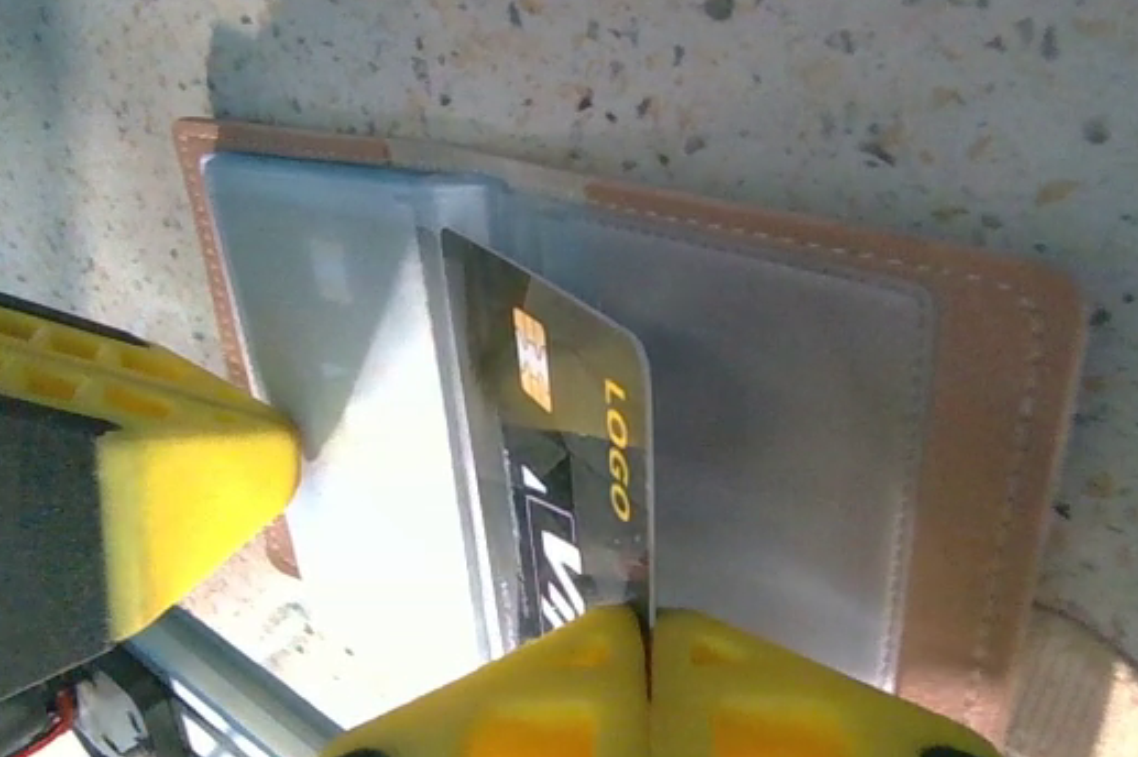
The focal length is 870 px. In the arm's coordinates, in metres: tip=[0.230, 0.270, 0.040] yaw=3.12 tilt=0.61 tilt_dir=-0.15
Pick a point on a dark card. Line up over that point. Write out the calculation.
Dark card: pixel (571, 417)
Where the gripper would land: (777, 523)
Gap right in the image: about -0.023 m
Gap up in the image: about 0.015 m
Image right, in the arm's axes = (cos(yaw), sin(yaw)) = (cos(3.12), sin(3.12)) = (-1.000, 0.022)
Image up, in the arm's axes = (-sin(yaw), cos(yaw)) = (-0.022, -1.000)
Move = gap right * image right + gap up * image up = -0.023 * (-1.000, 0.022) + 0.015 * (-0.022, -1.000) = (0.023, -0.016) m
Goal = tip + move = (0.230, 0.270) + (0.023, -0.016) = (0.253, 0.254) m
Distance to move = sqrt(0.023^2 + (-0.016)^2) = 0.028 m
Already lined up (within 0.02 m)? 0.028 >= 0.02, so no
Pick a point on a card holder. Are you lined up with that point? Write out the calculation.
Card holder: pixel (1009, 395)
Where the gripper would land: (777, 523)
Gap right in the image: about 0.025 m
Gap up in the image: about 0.026 m
Image right, in the arm's axes = (cos(yaw), sin(yaw)) = (cos(3.12), sin(3.12)) = (-1.000, 0.022)
Image up, in the arm's axes = (-sin(yaw), cos(yaw)) = (-0.022, -1.000)
Move = gap right * image right + gap up * image up = 0.025 * (-1.000, 0.022) + 0.026 * (-0.022, -1.000) = (-0.026, -0.025) m
Goal = tip + move = (0.230, 0.270) + (-0.026, -0.025) = (0.204, 0.245) m
Distance to move = sqrt((-0.026)^2 + (-0.025)^2) = 0.036 m
Lined up (within 0.02 m)? 0.036 >= 0.02, so no
